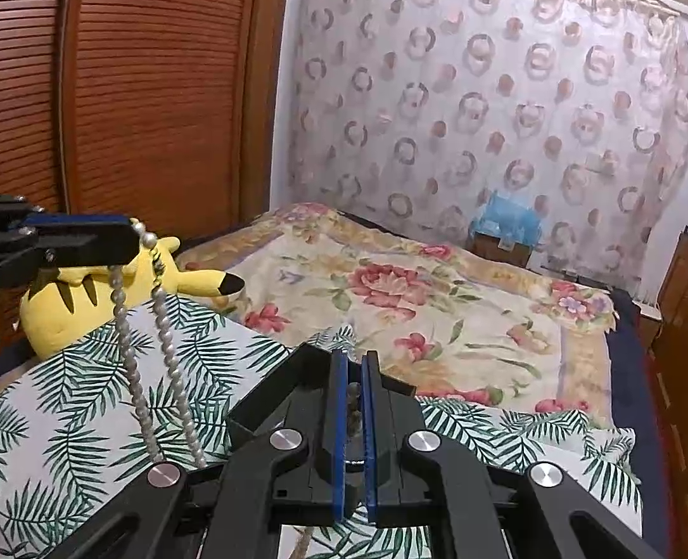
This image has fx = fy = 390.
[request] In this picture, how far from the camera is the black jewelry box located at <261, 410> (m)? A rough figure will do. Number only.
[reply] 0.36
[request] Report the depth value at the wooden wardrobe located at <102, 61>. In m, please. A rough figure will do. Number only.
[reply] 0.77
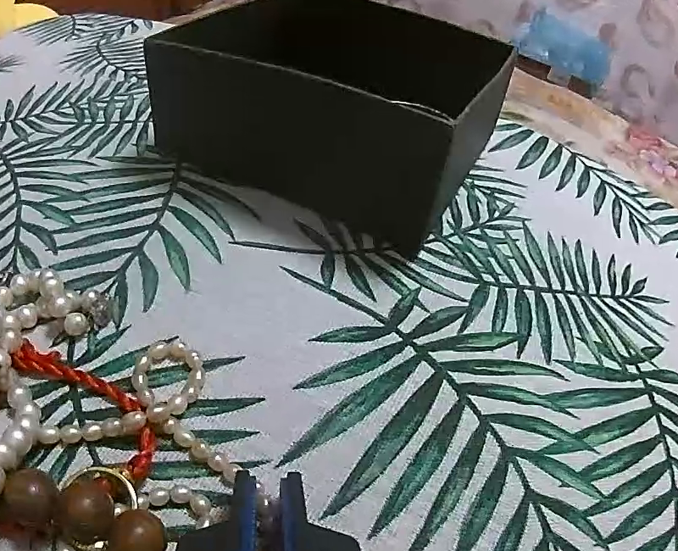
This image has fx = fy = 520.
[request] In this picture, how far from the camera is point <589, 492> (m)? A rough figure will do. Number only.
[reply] 0.14
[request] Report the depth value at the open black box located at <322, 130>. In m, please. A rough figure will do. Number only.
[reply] 0.18
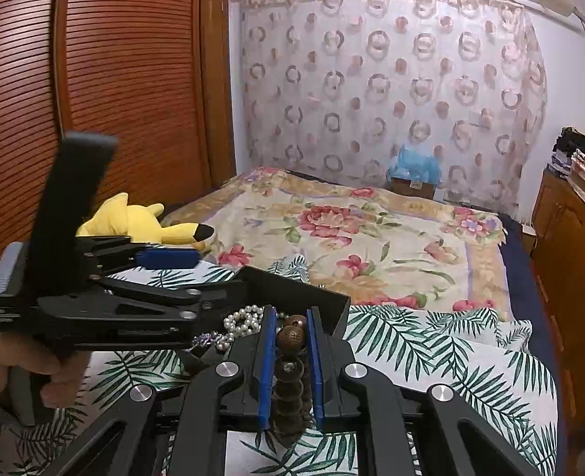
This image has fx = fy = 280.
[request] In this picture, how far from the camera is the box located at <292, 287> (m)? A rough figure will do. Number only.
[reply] 0.30
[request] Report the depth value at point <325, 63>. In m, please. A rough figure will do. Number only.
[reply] 1.74
